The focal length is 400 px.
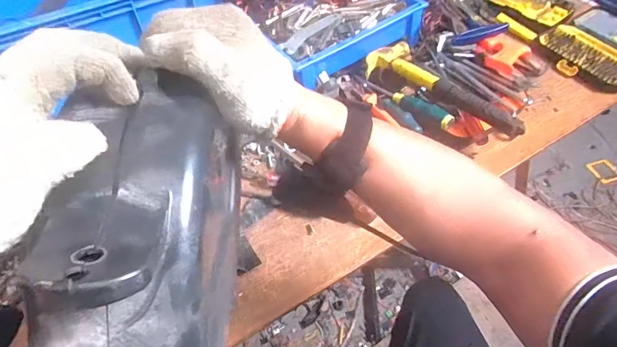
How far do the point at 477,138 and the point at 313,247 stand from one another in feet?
0.98

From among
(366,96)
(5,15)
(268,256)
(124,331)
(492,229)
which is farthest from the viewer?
(5,15)

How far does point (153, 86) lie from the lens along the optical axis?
10.08 inches

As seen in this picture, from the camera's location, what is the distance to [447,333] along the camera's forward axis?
594 millimetres

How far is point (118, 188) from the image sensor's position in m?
0.22

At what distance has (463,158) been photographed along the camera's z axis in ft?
1.00

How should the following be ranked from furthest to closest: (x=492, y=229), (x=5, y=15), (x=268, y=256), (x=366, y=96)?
1. (x=5, y=15)
2. (x=366, y=96)
3. (x=268, y=256)
4. (x=492, y=229)

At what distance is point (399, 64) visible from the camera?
2.290 feet

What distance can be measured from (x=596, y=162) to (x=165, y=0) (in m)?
1.96

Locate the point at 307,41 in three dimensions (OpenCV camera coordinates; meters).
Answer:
(-0.001, -0.235, 0.698)

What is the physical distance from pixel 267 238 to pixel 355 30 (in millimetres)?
425

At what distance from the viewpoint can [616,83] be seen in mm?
725

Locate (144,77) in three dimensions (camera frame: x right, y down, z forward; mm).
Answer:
(-104, -62, 258)

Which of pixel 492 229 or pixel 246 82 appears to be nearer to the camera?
pixel 246 82

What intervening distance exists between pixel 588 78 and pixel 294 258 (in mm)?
661

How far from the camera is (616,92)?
72.1 centimetres

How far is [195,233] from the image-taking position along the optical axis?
228mm

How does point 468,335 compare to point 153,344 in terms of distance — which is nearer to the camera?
point 153,344

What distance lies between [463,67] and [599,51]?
0.932ft

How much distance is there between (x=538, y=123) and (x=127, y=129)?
0.68 m

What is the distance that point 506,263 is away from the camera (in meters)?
0.30

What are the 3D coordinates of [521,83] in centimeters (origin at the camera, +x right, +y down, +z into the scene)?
(38.7, -16.3, 69.9)

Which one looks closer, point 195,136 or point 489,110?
point 195,136
